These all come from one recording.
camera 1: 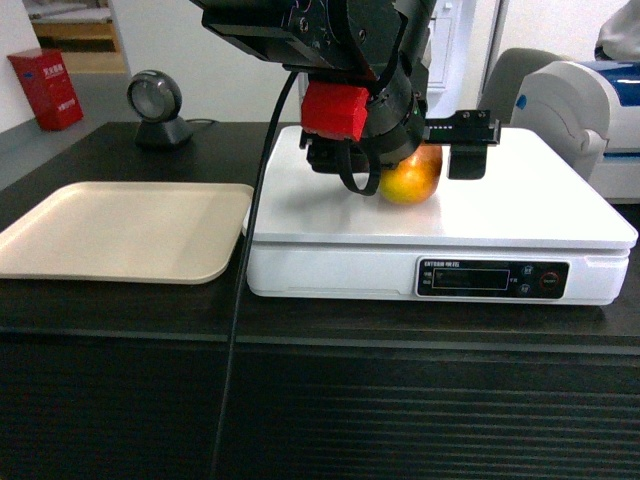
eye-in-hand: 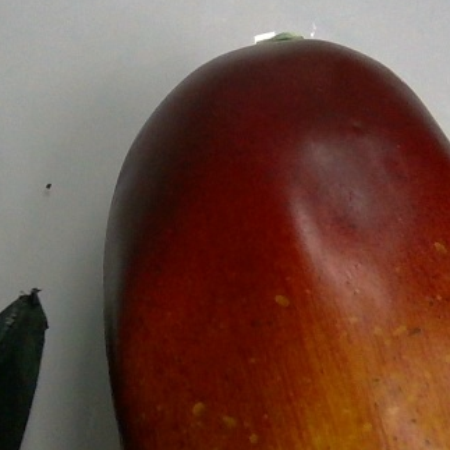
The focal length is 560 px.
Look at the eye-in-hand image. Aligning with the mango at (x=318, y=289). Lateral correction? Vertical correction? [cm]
Go 0.3 cm to the right and 2.5 cm up.
